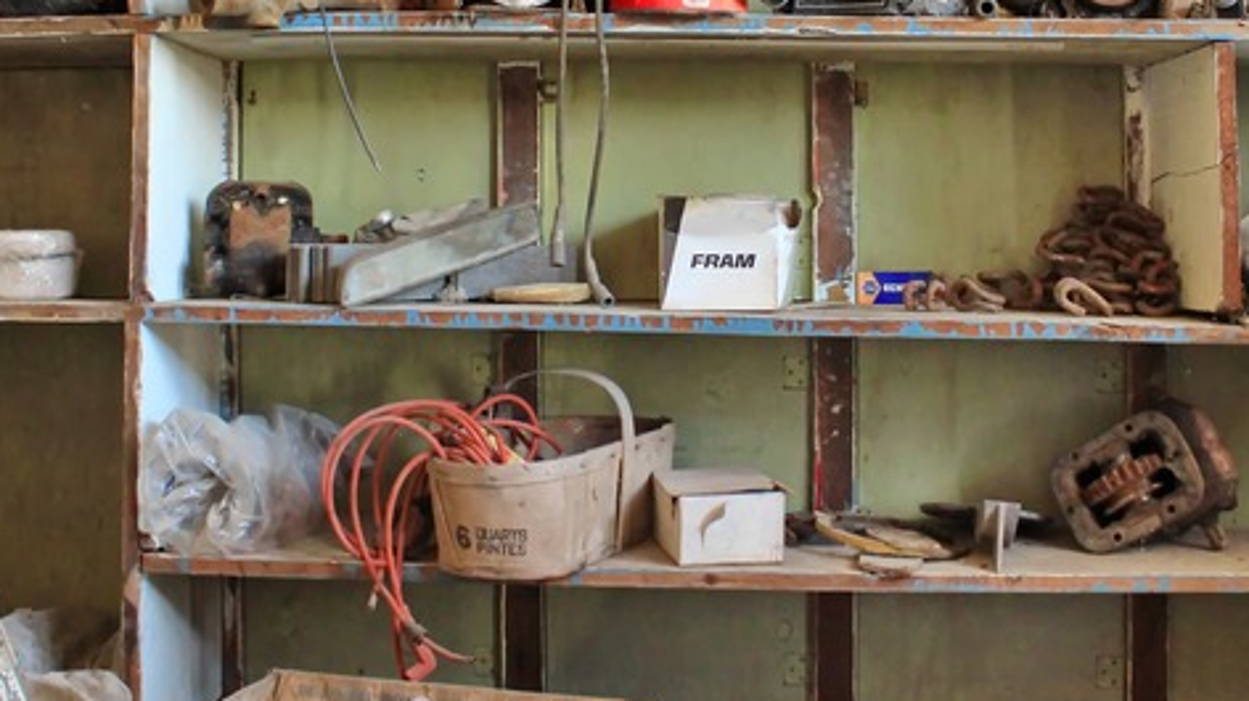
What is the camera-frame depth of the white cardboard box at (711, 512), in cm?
248.0
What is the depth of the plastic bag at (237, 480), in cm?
260.5
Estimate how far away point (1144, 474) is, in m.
2.604
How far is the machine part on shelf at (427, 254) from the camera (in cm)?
255.7
